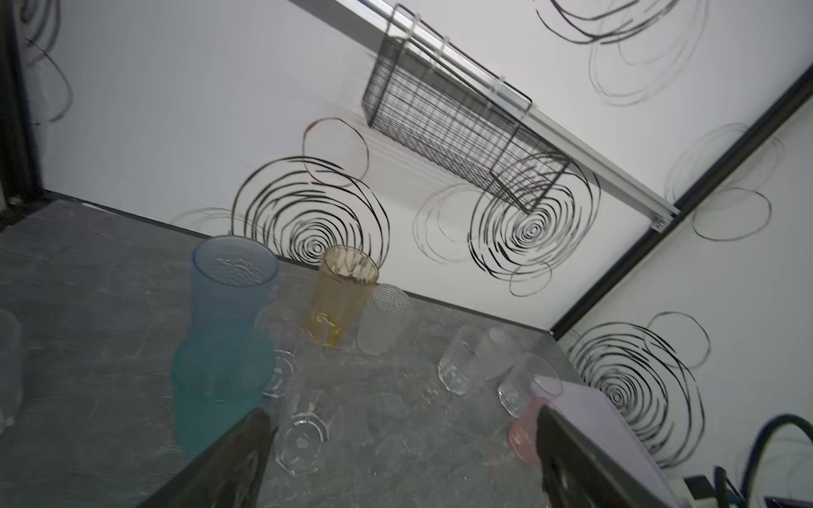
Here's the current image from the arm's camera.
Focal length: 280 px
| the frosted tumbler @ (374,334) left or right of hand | left |
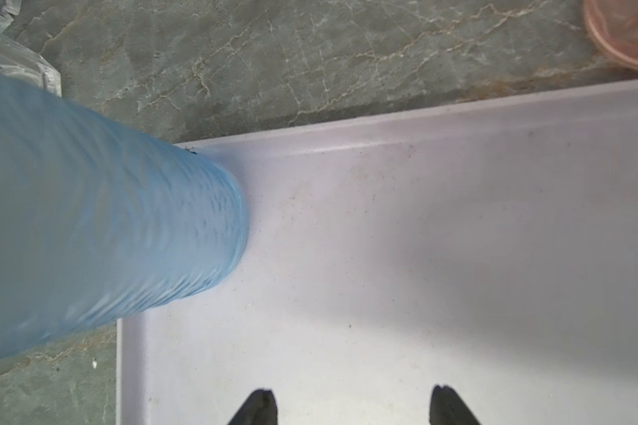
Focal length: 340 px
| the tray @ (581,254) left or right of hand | right |
